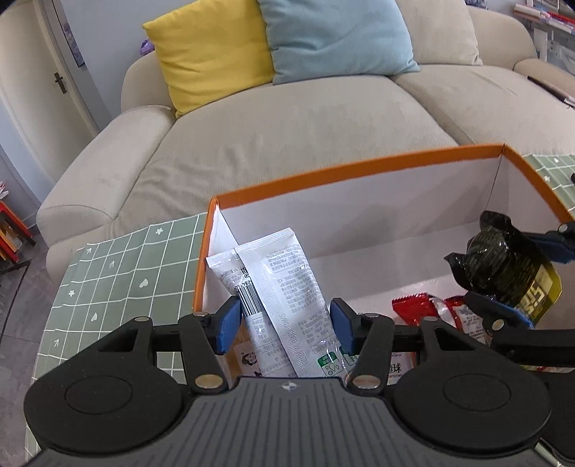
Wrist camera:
Q: Which sits closer to the camera, the green checked tablecloth at (119, 259) or the orange-rimmed white box at (359, 169), in this frame?
A: the orange-rimmed white box
Q: Which is the more faraway one, the surface at (470, 252) or the beige sofa at (306, 119)?
A: The beige sofa at (306, 119) is further away.
Q: How far away from the viewer does the surface at (375, 346) sit, in centimeters? No need to be exact.
A: Depth: 8 cm.
